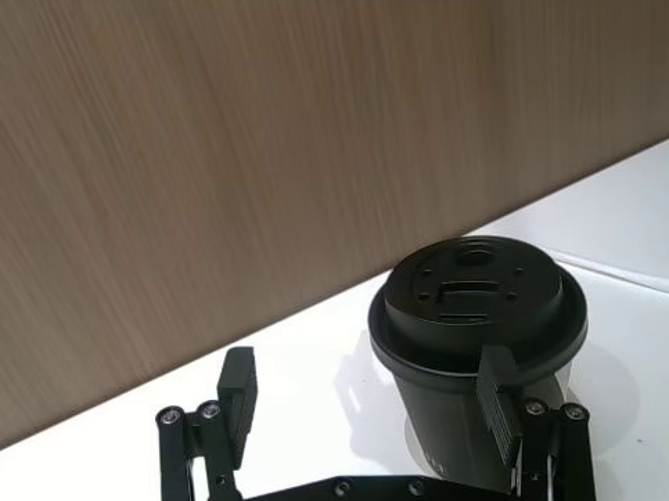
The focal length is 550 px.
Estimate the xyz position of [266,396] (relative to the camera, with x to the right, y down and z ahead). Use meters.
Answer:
(-0.042, 0.092, 0.343)

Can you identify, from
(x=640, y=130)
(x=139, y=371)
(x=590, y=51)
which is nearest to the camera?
(x=139, y=371)

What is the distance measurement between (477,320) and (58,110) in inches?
9.43

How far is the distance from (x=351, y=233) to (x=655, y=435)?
22.4cm

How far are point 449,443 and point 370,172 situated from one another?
0.22 meters

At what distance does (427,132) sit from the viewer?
385mm

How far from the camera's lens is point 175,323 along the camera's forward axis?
368 millimetres

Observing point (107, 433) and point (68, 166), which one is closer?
point (68, 166)

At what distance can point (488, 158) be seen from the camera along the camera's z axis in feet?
1.37

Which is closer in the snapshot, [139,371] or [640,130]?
[139,371]

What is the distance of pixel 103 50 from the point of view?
0.941 feet

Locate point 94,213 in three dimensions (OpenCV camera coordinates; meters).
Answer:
(-0.138, -0.021, 0.319)

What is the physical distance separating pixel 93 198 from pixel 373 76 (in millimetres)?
186

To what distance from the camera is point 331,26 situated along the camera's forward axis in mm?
328

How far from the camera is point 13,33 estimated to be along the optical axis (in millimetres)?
269

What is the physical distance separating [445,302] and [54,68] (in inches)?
9.01

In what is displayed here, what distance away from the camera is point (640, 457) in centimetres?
24.2

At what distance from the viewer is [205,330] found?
38.0 centimetres

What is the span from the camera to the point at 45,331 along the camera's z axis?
1.098 ft

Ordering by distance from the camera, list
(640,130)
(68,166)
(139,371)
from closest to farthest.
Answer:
(68,166)
(139,371)
(640,130)

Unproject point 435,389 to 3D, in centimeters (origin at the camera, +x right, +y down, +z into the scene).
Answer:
(3.6, 4.9, 19.2)

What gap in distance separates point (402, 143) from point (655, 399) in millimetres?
220
